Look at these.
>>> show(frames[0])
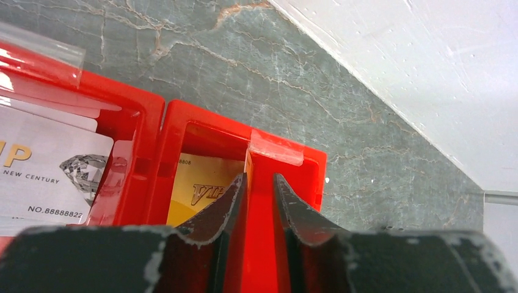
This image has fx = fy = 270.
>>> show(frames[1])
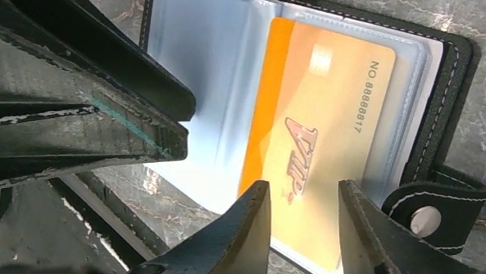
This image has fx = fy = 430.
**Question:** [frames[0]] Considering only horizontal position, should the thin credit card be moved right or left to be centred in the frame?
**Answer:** Right

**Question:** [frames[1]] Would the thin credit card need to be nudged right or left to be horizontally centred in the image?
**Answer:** Left

